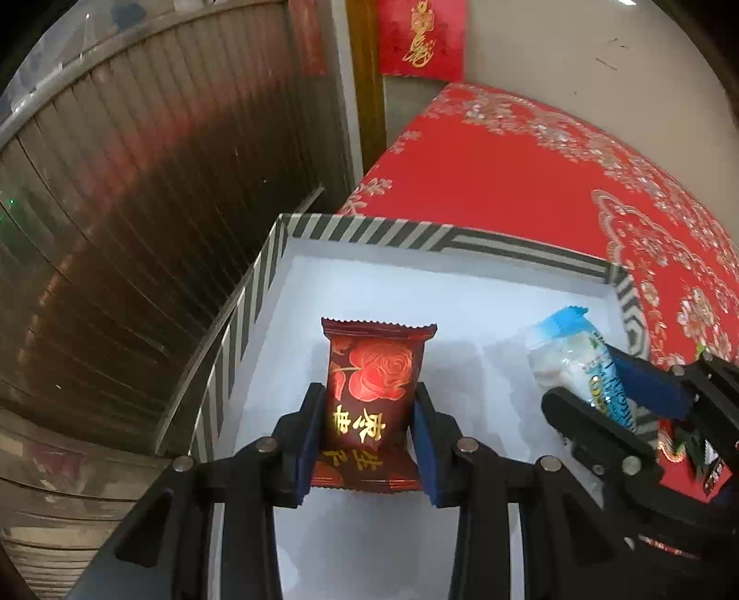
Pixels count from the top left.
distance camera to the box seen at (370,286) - 6.5 inches
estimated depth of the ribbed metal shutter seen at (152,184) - 8.9 inches
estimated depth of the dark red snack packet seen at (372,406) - 3.8 inches
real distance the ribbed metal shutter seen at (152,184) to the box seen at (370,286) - 10.7 inches
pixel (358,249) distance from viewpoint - 6.5 inches
